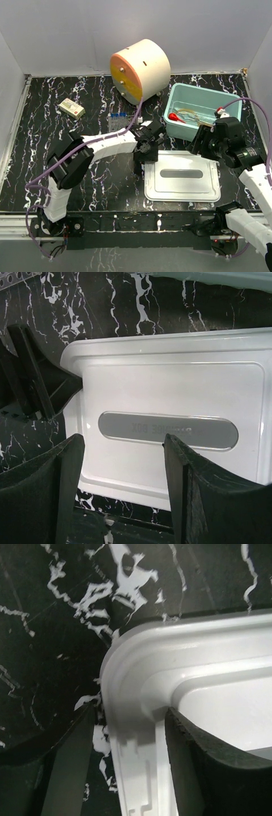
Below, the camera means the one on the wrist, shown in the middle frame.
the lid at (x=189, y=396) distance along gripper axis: 0.101 metres.
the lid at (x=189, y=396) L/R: Right.
